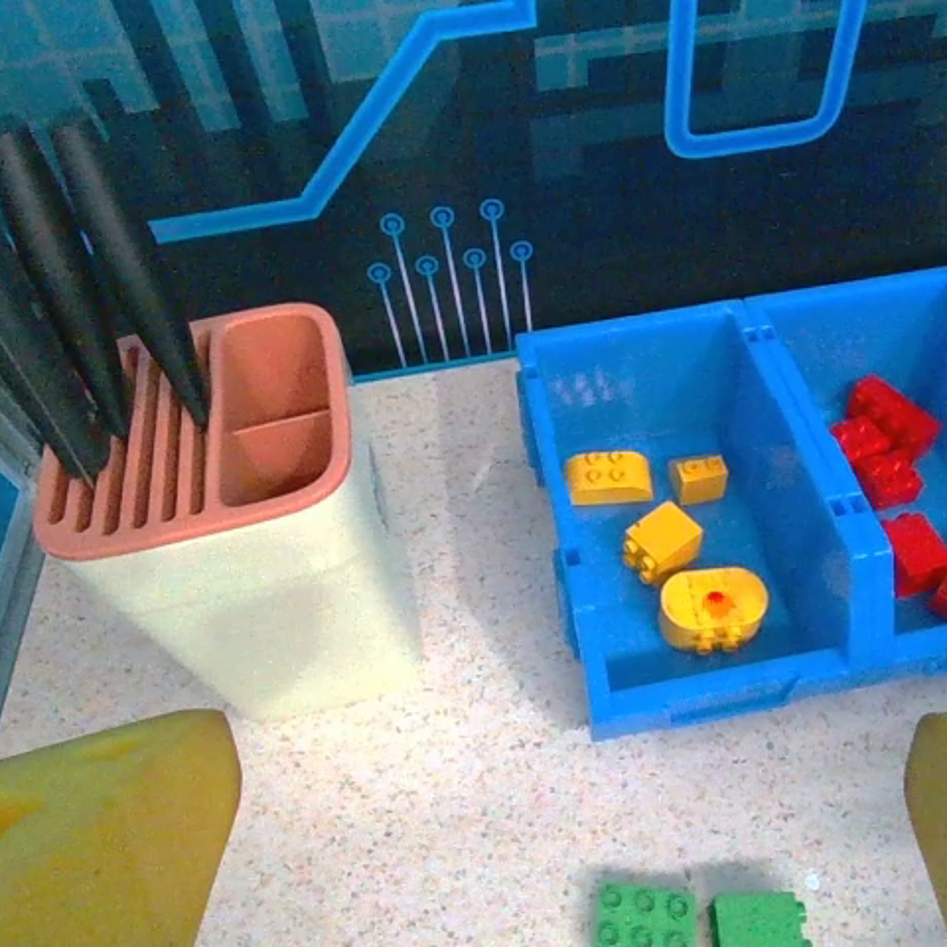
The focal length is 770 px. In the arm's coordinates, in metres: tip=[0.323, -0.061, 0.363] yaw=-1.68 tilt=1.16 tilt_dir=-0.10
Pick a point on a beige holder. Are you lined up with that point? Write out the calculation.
Beige holder: pixel (221, 553)
Spot straight below the gripper: below the picture
Gap right in the picture: about -0.147 m
Gap up in the picture: about 0.141 m
Picture right, in the arm's axes = (cos(yaw), sin(yaw)) = (cos(-1.68), sin(-1.68)) = (-0.109, -0.994)
Picture up, in the arm's axes = (-sin(yaw), cos(yaw)) = (0.994, -0.109)
Move = gap right * picture right + gap up * picture up = -0.147 * (-0.109, -0.994) + 0.141 * (0.994, -0.109) = (0.156, 0.131) m
Goal = tip + move = (0.323, -0.061) + (0.156, 0.131) = (0.479, 0.070) m
Distance to move = sqrt(0.156^2 + 0.131^2) = 0.204 m
Lined up (within 0.02 m)? 0.204 >= 0.02, so no
